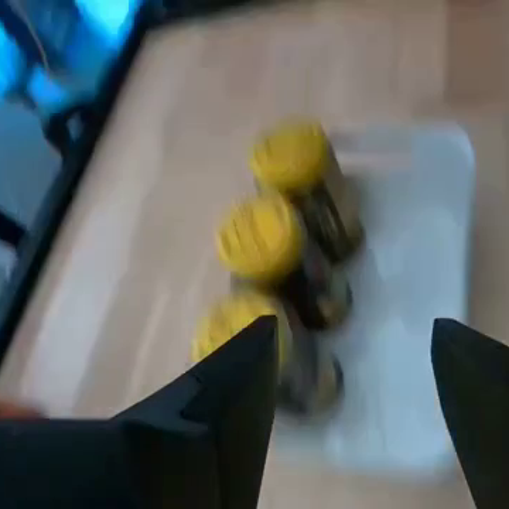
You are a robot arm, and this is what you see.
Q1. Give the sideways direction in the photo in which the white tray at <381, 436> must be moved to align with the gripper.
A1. left

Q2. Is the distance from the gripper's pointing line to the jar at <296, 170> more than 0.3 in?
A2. yes

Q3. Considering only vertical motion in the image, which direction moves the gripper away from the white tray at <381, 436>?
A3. up

